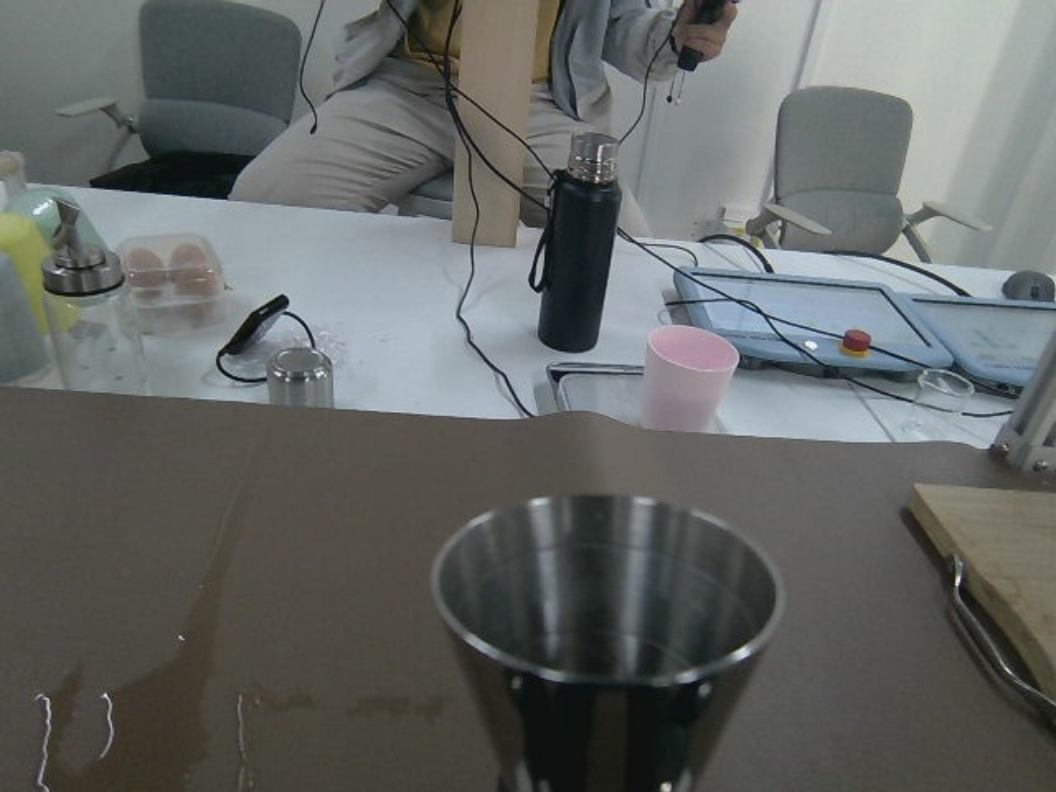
[request] If the camera pans left, does the pink cup leave the frame later or earlier than whatever is at the centre right now?
[reply] earlier
[request] Scanning this photo from top to bottom, which of the dark bottle located at (584, 205) or the pink cup do you reach last?
[reply] the pink cup
